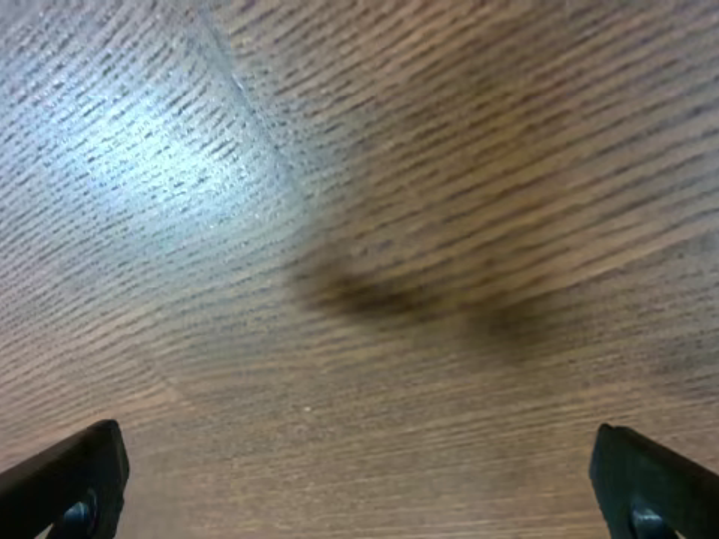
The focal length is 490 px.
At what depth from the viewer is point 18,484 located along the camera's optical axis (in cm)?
6.7

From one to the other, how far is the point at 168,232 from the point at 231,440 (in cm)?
7.5

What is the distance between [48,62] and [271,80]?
0.169 ft

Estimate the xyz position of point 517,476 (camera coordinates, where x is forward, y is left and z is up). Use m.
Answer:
(0.133, -0.044, -0.057)

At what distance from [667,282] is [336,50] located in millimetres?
78

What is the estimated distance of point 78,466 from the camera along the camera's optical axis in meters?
0.08

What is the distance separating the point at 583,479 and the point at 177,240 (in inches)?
4.82

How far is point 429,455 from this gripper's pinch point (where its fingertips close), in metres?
0.05

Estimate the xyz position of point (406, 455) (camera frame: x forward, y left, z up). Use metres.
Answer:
(0.140, -0.014, -0.054)

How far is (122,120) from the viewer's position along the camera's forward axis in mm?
108

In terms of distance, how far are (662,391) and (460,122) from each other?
0.08 metres

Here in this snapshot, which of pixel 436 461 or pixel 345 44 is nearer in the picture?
pixel 345 44

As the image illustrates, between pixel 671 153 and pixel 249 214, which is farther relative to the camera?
pixel 249 214

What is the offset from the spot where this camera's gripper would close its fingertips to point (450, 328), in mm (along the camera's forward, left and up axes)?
(18, -19, 21)

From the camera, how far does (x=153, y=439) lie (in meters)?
0.17

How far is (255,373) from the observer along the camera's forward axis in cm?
13.8

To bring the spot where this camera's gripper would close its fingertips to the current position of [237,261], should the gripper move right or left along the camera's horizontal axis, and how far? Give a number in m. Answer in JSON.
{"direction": "left", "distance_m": 0.032}

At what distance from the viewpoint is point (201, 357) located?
141 millimetres

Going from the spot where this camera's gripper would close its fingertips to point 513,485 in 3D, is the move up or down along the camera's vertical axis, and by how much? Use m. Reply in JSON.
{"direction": "down", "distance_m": 0.026}

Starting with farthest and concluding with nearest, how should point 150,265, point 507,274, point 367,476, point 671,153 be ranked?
point 367,476 > point 150,265 > point 507,274 > point 671,153

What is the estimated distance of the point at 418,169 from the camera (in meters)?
0.10

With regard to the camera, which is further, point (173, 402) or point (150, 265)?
point (173, 402)

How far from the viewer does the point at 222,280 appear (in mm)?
124

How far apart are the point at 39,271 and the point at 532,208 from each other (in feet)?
0.44

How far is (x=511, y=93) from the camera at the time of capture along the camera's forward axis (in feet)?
0.28

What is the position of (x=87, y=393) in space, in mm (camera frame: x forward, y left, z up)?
(166, 92, -42)

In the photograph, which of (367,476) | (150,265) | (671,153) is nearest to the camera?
(671,153)
